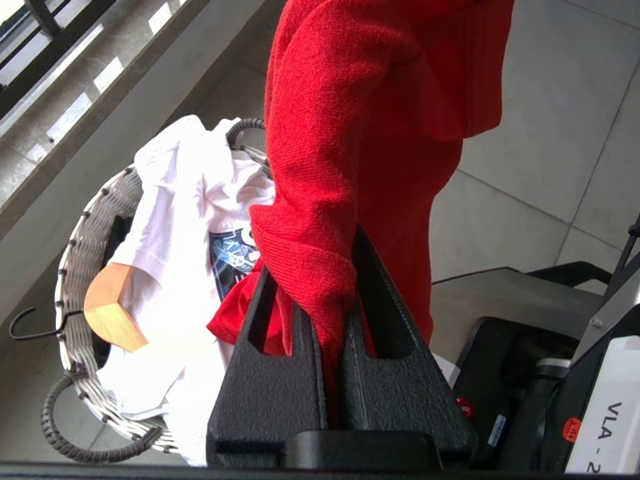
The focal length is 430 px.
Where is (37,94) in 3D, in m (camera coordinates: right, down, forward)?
(-0.460, -0.238, 0.663)

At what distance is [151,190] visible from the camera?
540 millimetres

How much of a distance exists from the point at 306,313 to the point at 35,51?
757mm

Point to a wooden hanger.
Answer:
(108,307)

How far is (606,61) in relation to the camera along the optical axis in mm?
1157

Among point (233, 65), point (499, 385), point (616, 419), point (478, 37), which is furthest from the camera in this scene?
point (233, 65)

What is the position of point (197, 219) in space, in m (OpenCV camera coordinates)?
(-0.156, -0.027, 0.540)

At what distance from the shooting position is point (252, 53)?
1.060 meters

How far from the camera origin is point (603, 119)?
3.578 ft

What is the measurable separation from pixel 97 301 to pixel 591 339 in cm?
54.1

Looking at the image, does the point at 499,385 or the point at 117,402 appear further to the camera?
the point at 499,385

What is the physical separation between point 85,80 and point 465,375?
73.9 centimetres

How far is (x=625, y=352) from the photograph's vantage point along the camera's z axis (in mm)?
398

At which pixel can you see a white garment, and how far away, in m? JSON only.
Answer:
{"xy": [186, 200], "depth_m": 0.547}

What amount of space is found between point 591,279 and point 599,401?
1.276 feet

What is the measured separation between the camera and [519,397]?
0.603 m

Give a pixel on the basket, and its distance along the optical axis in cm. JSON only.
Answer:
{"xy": [79, 267], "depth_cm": 54.2}

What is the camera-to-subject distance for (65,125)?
650 mm

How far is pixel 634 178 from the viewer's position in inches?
40.87

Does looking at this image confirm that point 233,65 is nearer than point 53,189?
No
